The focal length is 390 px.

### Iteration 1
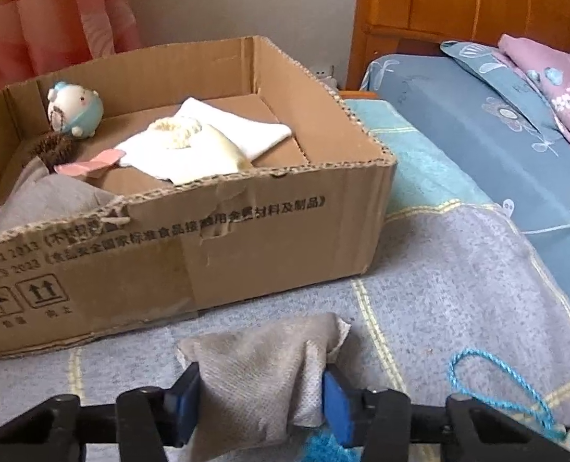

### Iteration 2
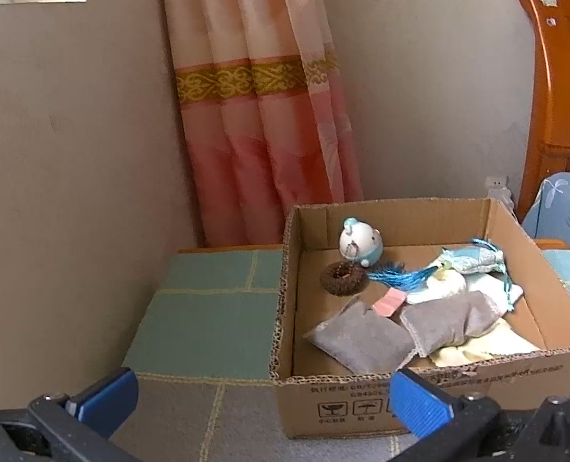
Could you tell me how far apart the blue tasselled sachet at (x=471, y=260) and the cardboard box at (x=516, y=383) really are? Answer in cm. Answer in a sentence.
I get 16.1cm.
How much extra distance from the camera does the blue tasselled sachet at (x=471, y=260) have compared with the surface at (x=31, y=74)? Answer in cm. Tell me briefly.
10.0cm behind.
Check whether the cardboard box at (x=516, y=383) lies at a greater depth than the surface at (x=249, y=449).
Nope
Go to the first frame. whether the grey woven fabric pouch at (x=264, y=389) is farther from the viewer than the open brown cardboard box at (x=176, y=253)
Nope
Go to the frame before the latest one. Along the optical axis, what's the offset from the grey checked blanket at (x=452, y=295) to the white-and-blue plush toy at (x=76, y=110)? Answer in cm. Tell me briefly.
Approximately 6.3cm.
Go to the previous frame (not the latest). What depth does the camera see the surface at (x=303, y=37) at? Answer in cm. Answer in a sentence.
It's 104.3cm away.
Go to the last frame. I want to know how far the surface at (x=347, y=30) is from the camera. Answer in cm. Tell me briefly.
Estimated at 94.7cm.
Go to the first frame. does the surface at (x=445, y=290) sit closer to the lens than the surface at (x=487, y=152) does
Yep
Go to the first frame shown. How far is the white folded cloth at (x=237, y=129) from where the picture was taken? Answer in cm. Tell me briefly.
Around 28.5cm.
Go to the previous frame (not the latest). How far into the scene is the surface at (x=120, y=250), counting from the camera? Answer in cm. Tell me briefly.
Looks like 14.5cm.
